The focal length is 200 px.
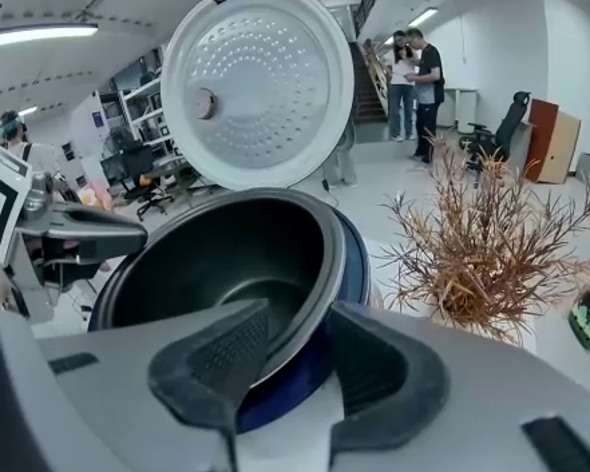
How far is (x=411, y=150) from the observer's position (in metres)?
2.712

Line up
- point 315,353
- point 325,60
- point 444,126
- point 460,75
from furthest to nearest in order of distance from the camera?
point 444,126 > point 460,75 > point 325,60 > point 315,353

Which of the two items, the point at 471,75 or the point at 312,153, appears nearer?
the point at 312,153

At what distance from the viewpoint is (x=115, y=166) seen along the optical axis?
449.5cm

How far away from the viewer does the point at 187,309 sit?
19.3 centimetres

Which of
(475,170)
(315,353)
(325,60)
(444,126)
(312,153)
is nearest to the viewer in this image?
(315,353)

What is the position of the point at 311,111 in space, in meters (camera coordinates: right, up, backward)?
(0.018, 0.145, -0.208)

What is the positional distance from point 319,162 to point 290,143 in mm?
45

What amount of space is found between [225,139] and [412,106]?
3.172 m

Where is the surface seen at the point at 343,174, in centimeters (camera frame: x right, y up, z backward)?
(57.9, 73.0, -229.4)

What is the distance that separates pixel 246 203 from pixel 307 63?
0.170m

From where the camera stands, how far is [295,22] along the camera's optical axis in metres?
0.145

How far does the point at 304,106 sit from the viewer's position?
0.675 feet

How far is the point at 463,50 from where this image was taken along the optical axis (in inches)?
74.08

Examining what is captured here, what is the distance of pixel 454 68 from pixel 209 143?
15.195ft

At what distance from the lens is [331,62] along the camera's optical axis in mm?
164

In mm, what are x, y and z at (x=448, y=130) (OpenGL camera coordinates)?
(2927, 1906, -2897)

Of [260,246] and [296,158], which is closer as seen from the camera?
[260,246]

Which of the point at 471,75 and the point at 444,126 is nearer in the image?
the point at 471,75

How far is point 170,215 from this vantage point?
2.604 m

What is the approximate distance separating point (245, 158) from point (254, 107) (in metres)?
0.071

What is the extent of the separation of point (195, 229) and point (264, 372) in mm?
144

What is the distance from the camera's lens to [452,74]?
2.389 metres
